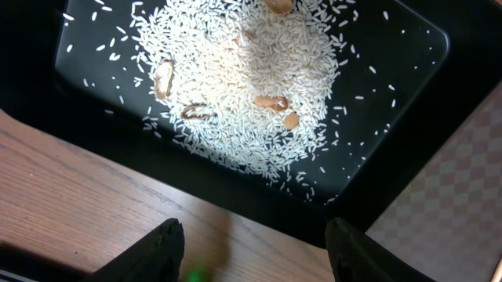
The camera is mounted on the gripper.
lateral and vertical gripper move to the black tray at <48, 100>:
14.6 centimetres left / 1.9 centimetres up
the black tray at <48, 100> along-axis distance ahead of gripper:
10.4 centimetres
